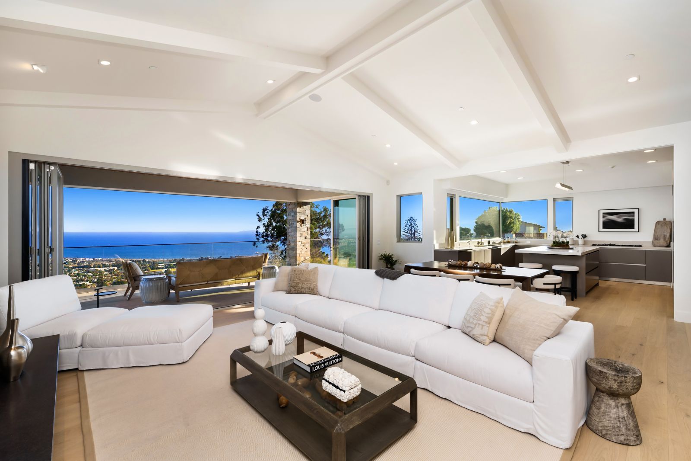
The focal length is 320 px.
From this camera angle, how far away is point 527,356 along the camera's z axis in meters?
2.11

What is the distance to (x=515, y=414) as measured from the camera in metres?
2.06

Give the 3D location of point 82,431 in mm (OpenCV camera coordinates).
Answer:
(-1686, 1287, 2080)

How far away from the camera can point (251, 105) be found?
532 cm

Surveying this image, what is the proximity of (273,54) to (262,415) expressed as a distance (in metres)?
3.35

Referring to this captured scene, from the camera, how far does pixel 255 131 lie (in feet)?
18.1

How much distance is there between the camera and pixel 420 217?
7.41 meters

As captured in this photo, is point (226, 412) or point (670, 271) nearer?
point (226, 412)

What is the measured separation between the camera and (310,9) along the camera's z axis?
2.84 metres

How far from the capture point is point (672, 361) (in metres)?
3.08

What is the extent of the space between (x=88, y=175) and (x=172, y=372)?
4.95m

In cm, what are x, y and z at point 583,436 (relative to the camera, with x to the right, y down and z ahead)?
(148, 128, 202)

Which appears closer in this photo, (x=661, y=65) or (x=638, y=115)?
(x=661, y=65)

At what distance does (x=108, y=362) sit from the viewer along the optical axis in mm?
2957

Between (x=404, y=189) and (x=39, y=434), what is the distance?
7050mm

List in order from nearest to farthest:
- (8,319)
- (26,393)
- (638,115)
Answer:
(26,393) → (8,319) → (638,115)

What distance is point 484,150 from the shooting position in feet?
19.9

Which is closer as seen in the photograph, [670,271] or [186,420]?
[186,420]

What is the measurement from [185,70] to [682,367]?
580 cm

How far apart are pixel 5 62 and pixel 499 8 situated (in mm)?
4342

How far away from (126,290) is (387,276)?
5.44 m

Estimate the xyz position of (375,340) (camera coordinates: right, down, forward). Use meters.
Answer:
(0.27, 0.98, 2.87)

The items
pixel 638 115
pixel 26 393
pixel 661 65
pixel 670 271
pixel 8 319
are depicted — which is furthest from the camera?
pixel 670 271
